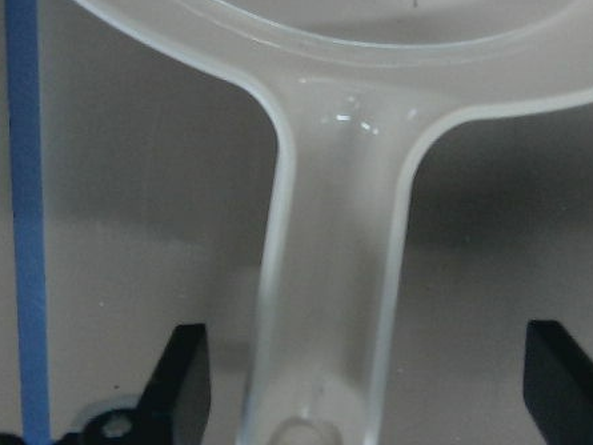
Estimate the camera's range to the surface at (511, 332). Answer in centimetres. 22.4
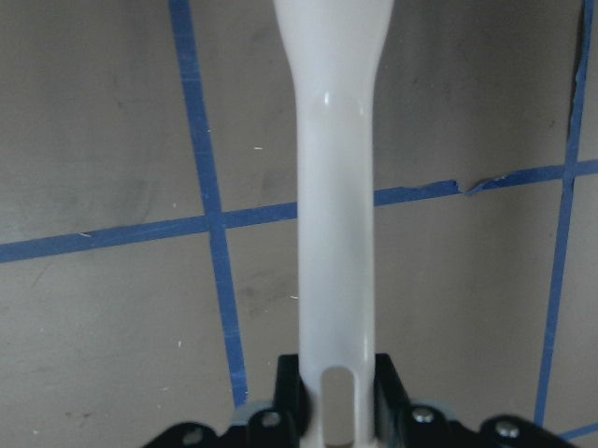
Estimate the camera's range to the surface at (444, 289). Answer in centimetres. 29.4
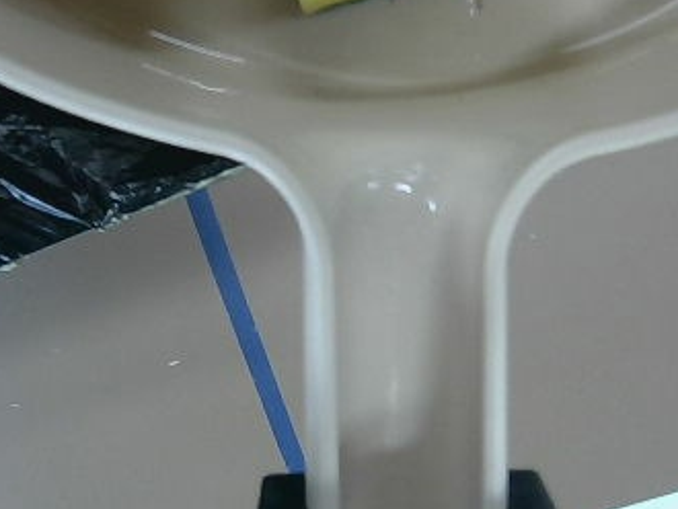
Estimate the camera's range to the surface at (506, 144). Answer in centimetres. 14.8
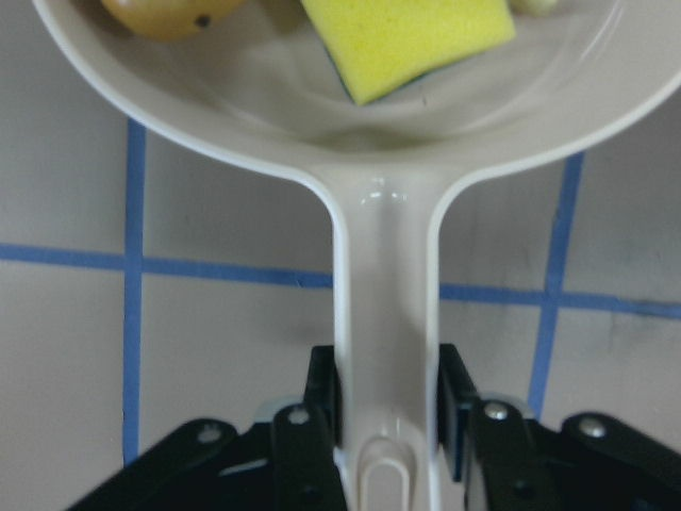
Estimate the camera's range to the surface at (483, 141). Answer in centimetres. 17.8
